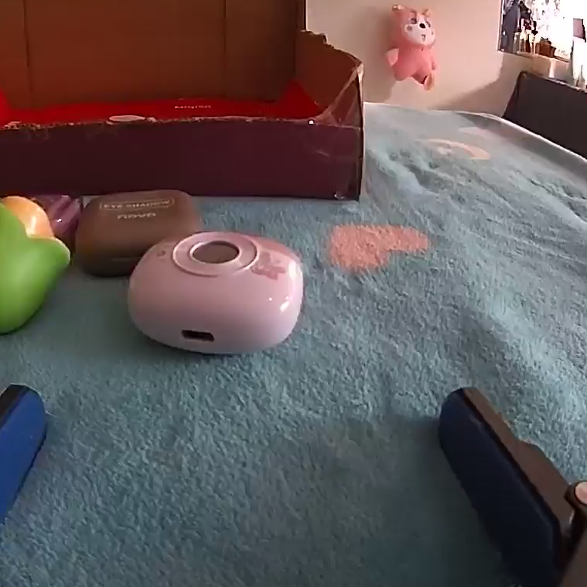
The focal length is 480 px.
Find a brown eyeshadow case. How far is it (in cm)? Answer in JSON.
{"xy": [138, 232], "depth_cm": 16.6}
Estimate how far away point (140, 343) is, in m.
0.136
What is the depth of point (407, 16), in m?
1.173
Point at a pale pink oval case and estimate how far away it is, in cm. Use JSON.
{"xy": [216, 291], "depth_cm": 12.4}
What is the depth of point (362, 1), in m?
1.205
